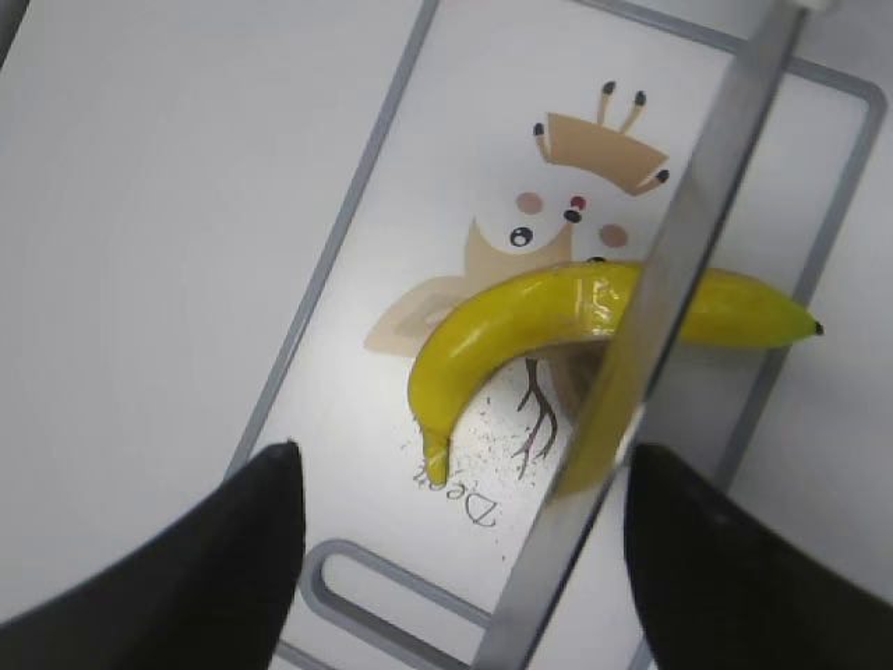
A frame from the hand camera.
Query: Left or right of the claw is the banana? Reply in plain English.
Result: For alignment with the banana, the direction of travel is right.
